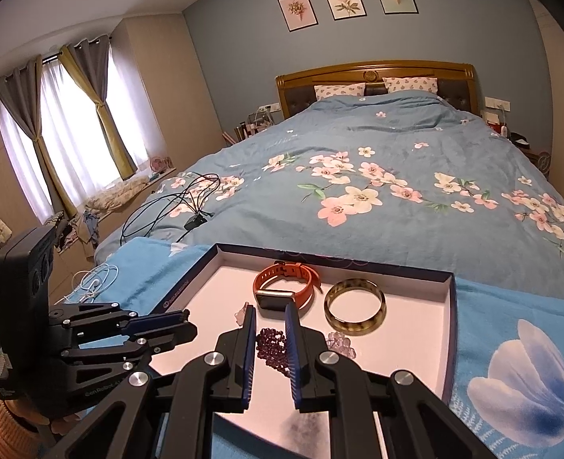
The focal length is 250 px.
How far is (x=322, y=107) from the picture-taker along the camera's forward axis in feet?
5.617

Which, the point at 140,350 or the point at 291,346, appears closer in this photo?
the point at 291,346

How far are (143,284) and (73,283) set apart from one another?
1.910 m

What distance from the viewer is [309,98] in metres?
1.987

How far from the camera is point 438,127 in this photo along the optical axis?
1.109 m

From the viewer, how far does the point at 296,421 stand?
14.7 centimetres

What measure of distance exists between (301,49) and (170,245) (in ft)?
7.377

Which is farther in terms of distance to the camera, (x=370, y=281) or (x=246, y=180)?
(x=246, y=180)

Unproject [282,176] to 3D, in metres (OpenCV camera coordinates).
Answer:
(0.001, -0.142, 0.655)

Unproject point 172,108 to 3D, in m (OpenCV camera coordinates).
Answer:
(-1.127, -1.307, 2.195)

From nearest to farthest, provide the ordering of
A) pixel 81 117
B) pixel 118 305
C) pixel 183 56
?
1. pixel 118 305
2. pixel 81 117
3. pixel 183 56

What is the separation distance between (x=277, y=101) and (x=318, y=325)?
2.507 m

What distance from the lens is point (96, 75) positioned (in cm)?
158.1

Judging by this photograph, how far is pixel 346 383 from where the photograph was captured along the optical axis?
5.8 cm

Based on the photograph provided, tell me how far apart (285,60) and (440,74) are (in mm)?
1406

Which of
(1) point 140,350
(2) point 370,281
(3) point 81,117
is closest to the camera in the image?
(1) point 140,350

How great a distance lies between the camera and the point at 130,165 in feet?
7.046

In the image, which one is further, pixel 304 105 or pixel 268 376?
pixel 304 105

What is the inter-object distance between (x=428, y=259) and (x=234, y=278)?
0.309m

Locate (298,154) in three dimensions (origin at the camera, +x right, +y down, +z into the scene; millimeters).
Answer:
(59, -267, 847)

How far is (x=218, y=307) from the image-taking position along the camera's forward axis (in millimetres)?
272

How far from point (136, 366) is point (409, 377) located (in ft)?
0.506

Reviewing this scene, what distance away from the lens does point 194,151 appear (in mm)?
2541
